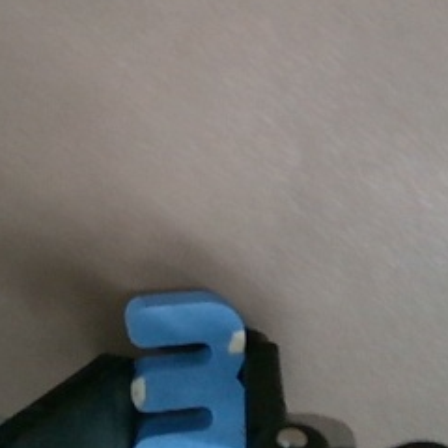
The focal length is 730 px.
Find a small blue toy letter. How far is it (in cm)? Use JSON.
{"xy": [183, 381], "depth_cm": 14.6}
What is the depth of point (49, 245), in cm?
14.7
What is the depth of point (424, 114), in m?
0.156
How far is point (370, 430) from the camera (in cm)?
16.4
